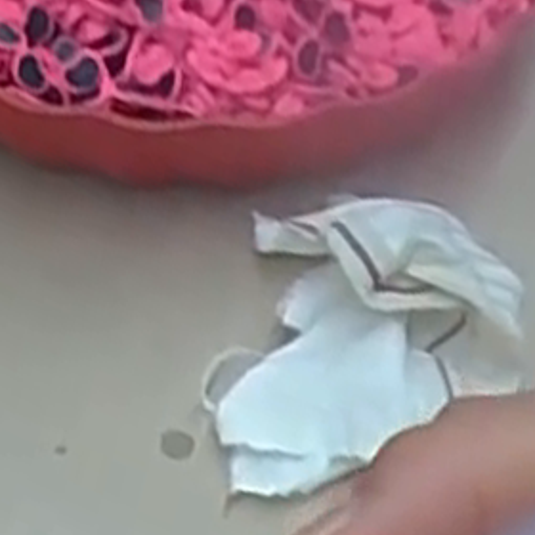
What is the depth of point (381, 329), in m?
0.361
